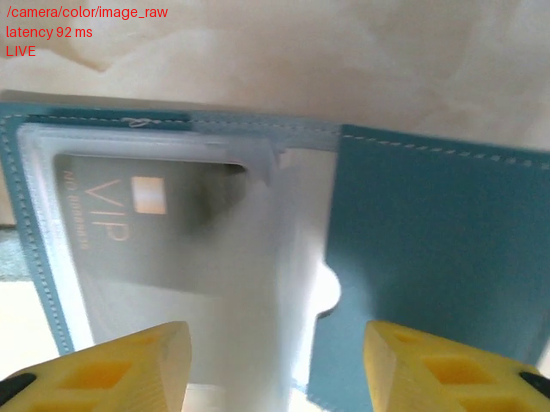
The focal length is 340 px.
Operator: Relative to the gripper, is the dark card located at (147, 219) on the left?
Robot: Yes.
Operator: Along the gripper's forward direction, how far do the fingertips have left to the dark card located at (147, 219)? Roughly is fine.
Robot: 3 cm.
